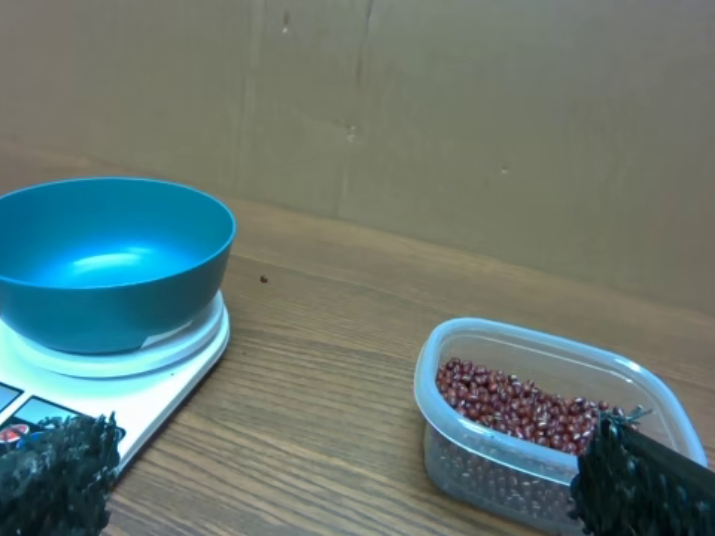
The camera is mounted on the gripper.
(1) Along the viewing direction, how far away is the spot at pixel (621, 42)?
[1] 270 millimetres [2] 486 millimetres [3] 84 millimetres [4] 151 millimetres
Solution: [2]
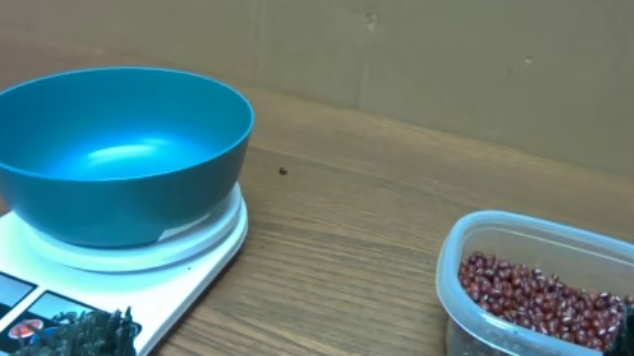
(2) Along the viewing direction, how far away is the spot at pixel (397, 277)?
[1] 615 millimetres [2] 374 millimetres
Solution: [2]
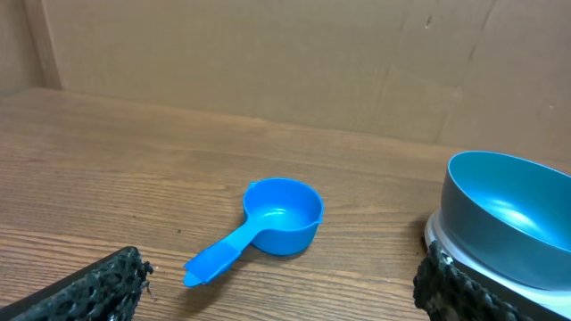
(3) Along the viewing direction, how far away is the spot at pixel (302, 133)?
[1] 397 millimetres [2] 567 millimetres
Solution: [2]
